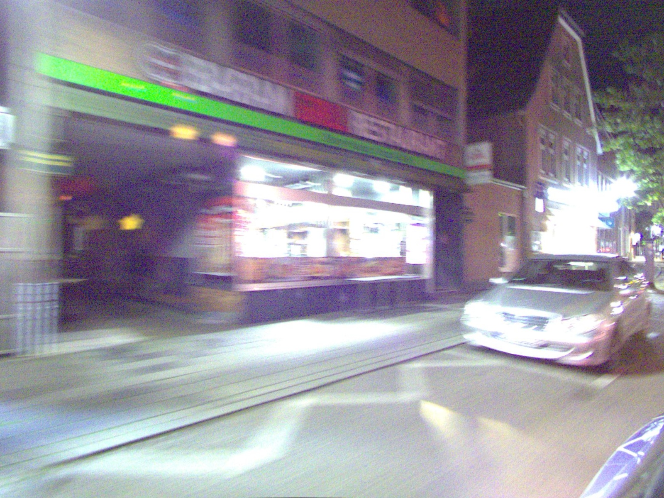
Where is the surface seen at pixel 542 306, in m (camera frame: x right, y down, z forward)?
(2.67, 0.71, 5.49)

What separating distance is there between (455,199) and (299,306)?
7380 mm

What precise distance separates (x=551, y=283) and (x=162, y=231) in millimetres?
8765

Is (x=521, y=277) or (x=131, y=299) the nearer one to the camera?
(x=521, y=277)

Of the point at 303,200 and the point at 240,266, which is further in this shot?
the point at 303,200

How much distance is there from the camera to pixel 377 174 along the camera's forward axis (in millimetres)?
10515

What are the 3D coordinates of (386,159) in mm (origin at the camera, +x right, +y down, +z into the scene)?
(1383, -2230, 10723)

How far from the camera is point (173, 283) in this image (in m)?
9.99

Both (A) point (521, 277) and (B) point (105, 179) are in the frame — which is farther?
(B) point (105, 179)

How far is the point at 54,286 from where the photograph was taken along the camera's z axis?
14275 mm

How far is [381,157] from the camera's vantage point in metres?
10.6

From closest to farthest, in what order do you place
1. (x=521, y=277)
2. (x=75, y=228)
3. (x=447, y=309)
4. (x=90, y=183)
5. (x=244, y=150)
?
(x=521, y=277)
(x=244, y=150)
(x=447, y=309)
(x=90, y=183)
(x=75, y=228)

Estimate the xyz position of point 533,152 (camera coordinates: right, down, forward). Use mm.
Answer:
(8233, -3807, 17577)

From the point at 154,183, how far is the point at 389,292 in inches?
267

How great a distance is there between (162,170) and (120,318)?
3567mm

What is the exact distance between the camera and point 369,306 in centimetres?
1011

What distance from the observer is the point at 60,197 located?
15.3m

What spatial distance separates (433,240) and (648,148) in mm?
10157

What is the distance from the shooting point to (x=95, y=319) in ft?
25.6

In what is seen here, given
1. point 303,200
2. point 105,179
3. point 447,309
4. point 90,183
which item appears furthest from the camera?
point 90,183

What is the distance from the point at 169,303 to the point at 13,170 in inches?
206

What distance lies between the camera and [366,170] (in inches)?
402

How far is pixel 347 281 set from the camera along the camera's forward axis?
32.1 feet
